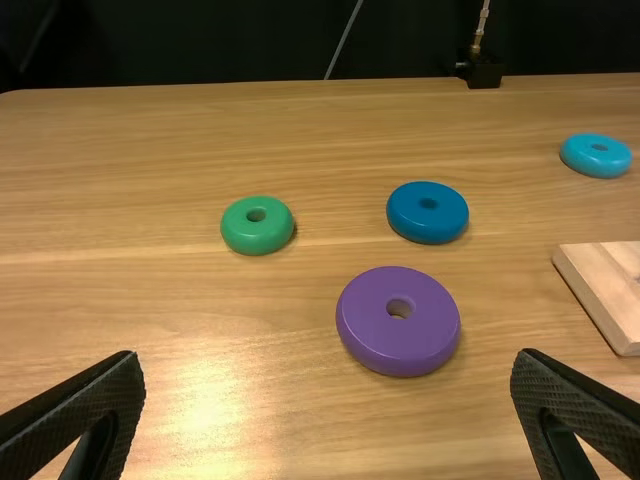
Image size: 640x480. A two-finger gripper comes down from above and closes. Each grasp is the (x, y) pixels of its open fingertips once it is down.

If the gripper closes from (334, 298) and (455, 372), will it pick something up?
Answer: Yes

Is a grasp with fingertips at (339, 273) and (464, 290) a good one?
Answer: No

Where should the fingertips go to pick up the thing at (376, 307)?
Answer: [[328, 307], [468, 342]]

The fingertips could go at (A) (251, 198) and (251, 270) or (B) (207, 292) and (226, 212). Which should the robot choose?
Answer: A

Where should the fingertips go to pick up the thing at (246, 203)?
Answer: [[208, 237], [305, 224]]

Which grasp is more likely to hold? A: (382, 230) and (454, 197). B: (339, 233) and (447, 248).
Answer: A

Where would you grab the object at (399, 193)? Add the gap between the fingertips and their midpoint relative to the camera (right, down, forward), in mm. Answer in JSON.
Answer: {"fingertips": [[375, 206], [479, 227]], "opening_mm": 88, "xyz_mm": [86, -18, 332]}

